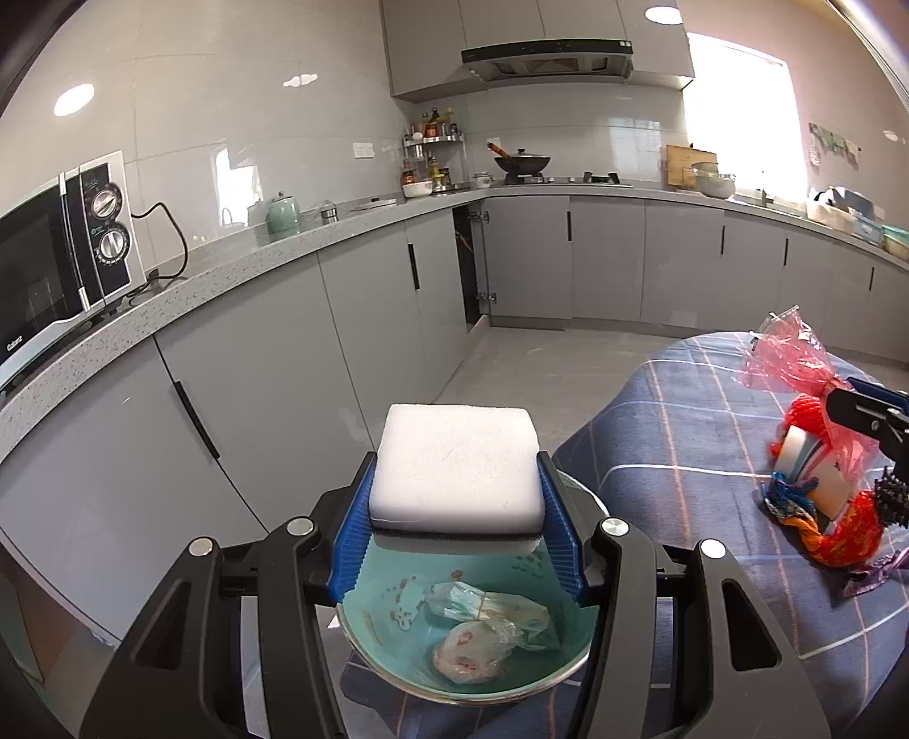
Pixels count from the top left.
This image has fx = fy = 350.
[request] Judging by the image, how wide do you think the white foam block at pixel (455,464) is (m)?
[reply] 0.052 m.
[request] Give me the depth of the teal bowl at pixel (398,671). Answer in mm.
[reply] 173 mm.
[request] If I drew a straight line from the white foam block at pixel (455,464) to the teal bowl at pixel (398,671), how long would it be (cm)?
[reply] 19.0 cm.
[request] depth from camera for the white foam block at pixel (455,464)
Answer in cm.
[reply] 11.0 cm.
